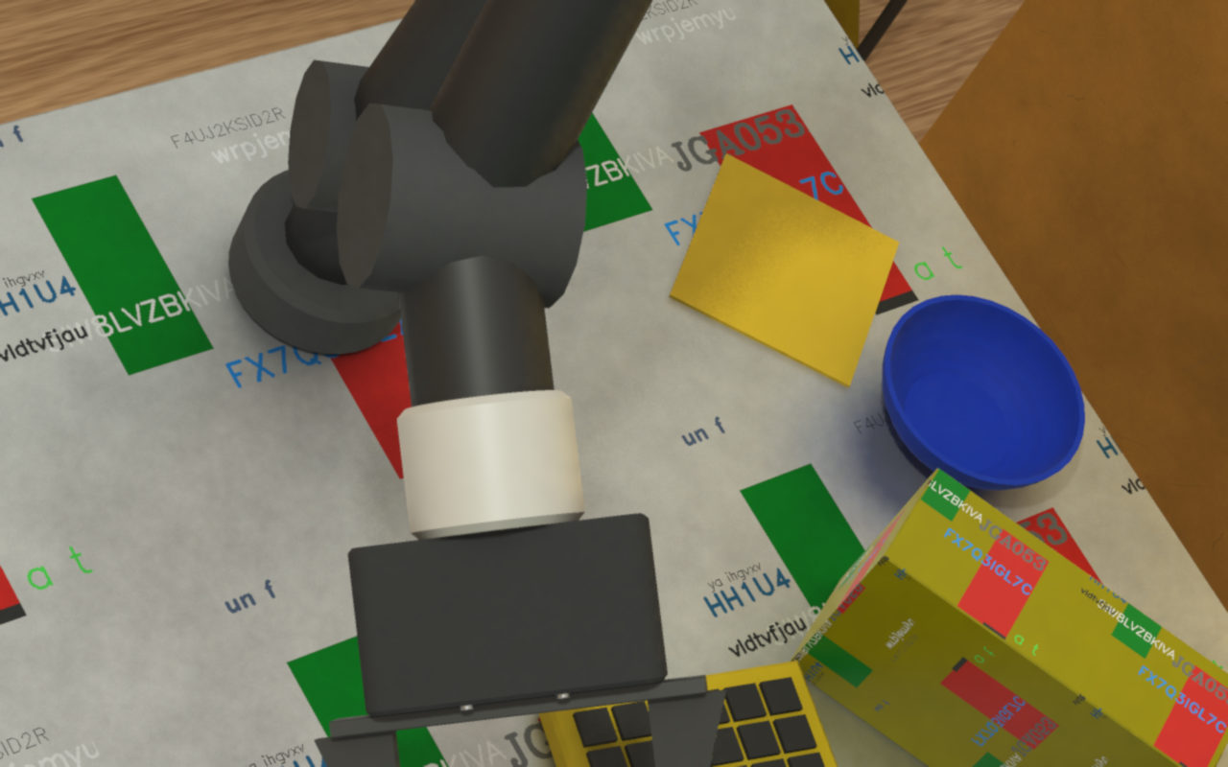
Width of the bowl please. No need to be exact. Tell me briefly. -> The bowl: about 0.1 meters.
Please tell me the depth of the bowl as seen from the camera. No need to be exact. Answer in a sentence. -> The bowl sits about 1.7 meters away.
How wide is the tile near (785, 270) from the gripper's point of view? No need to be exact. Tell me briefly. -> Around 0.1 meters across.
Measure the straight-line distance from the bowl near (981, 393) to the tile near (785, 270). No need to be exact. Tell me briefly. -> 0.1 meters or so.
